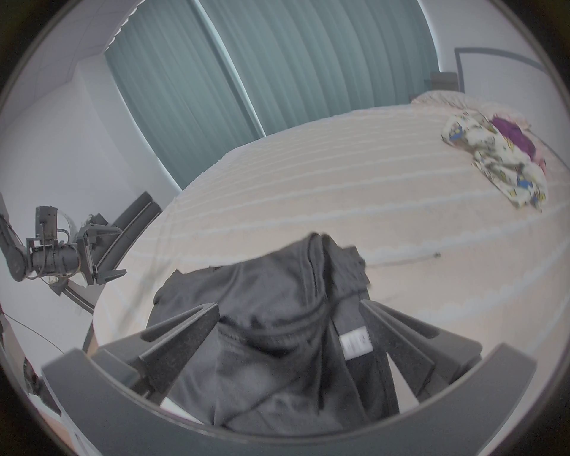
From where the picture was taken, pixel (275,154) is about 22 inches away.
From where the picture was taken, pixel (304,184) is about 13 inches away.
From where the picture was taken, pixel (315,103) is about 42 inches away.
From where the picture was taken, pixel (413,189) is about 8 inches away.
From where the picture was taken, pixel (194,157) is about 64 inches away.
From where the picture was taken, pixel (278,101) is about 43 inches away.
